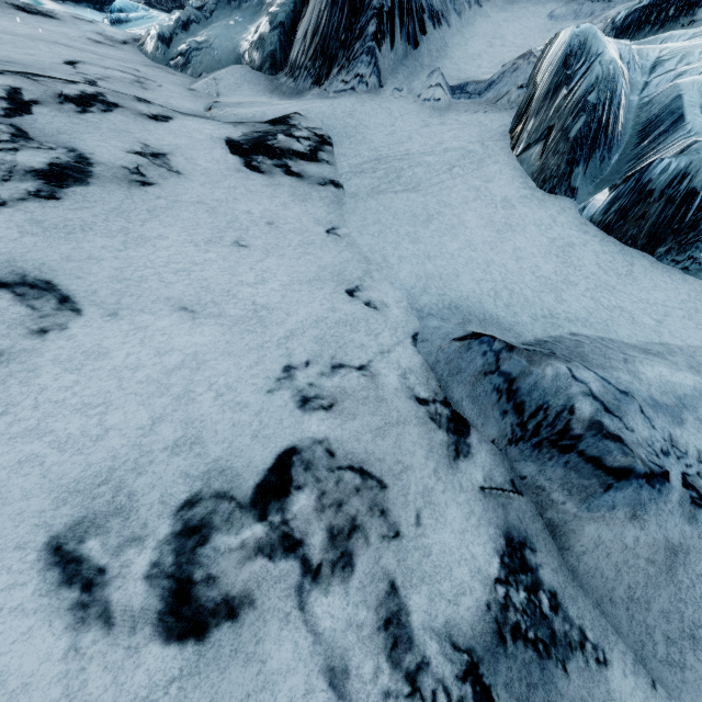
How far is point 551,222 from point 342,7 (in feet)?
22.4

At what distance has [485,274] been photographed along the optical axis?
379cm

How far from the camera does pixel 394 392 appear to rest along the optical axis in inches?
101

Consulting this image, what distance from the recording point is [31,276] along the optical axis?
2457 mm

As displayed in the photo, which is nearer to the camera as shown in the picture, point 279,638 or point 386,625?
point 279,638

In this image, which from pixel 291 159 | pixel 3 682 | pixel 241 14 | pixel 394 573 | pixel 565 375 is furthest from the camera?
pixel 241 14

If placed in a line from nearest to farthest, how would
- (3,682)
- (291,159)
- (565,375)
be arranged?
(3,682) → (565,375) → (291,159)

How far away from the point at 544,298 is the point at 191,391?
3340mm

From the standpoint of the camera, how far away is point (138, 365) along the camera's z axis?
222cm

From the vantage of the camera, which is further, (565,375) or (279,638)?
(565,375)

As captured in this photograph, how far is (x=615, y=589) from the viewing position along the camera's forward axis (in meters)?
2.12

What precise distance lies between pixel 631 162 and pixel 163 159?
19.1 ft

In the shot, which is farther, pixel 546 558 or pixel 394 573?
pixel 546 558

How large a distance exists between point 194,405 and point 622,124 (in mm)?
6165

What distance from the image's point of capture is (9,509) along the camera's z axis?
1541mm

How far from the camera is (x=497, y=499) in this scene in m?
2.28

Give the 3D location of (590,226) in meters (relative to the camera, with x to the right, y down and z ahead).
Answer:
(2.92, -1.51, 4.27)

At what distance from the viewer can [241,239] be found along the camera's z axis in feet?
12.1

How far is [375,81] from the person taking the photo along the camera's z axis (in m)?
7.26

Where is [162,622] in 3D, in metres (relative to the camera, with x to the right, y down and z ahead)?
(-0.74, 1.07, 1.38)

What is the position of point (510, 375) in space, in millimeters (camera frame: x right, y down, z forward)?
(1168, 181, 2568)

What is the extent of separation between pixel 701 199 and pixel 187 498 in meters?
5.30

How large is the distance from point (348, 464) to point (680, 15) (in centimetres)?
1008
